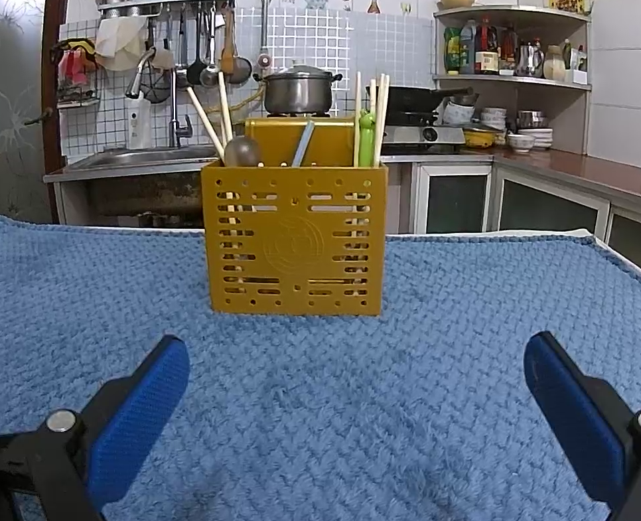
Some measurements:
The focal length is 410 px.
Q: Work out how far point (235, 371) is from the camera's viewpoint.
A: About 28.2 centimeters from the camera.
Q: At what distance from the camera does point (169, 131) appear?
A: About 148.8 centimeters.
Q: Estimate how far from the lens point (505, 62) is.
A: The depth is 153.0 centimeters.
Q: I'd like the distance from the camera to point (147, 316).
A: Looks like 34.6 centimeters.
Q: Distance of point (621, 283) from the lens?
A: Around 38.4 centimeters.
Q: For point (505, 158) and point (558, 183), how much farther from the camera is the first?
A: Point (505, 158) is farther by 22.9 centimeters.
Q: Taking depth into account, what's the distance between point (147, 316) and point (169, 131)?
A: 134.5 centimeters
